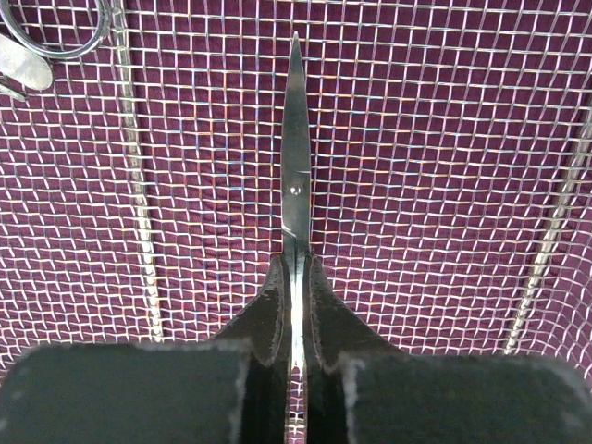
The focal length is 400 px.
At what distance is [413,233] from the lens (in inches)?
5.78

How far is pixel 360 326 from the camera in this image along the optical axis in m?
0.083

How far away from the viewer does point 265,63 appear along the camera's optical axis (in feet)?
0.405

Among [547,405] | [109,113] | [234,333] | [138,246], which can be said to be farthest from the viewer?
[138,246]

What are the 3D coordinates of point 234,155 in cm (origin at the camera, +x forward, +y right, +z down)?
(13.7, -2.1, -2.3)

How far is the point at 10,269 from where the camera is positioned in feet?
0.529

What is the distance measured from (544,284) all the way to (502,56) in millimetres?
89

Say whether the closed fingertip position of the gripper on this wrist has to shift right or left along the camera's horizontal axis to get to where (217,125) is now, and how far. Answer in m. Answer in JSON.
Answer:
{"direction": "left", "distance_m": 0.027}

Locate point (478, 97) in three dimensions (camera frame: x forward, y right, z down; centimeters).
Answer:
(12.5, 5.8, -4.0)

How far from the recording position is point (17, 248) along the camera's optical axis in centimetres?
15.7

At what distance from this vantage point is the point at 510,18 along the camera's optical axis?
0.115 meters

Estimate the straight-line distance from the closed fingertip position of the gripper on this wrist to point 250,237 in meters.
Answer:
0.021

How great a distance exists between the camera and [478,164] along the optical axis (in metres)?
0.134

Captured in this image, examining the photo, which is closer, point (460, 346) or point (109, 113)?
point (109, 113)

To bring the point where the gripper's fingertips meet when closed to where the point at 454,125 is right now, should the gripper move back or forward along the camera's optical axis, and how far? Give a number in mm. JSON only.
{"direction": "back", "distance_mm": 20}

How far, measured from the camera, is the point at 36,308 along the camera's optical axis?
0.171 meters

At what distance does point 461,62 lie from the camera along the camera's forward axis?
12.1 cm

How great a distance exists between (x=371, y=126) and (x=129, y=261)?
0.346 feet

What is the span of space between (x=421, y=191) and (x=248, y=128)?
6.4cm

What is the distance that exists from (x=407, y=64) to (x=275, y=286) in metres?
0.078

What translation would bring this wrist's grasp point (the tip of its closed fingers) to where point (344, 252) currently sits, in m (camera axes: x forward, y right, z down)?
(0.002, 0.018, -0.006)

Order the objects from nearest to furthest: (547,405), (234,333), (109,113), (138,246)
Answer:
(547,405) < (234,333) < (109,113) < (138,246)

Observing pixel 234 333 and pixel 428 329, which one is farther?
pixel 428 329

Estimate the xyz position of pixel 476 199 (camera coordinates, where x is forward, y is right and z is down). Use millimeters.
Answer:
(140, 64, -8)

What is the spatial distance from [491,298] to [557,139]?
0.065 metres

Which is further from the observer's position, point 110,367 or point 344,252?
point 344,252

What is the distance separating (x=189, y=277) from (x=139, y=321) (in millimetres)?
34
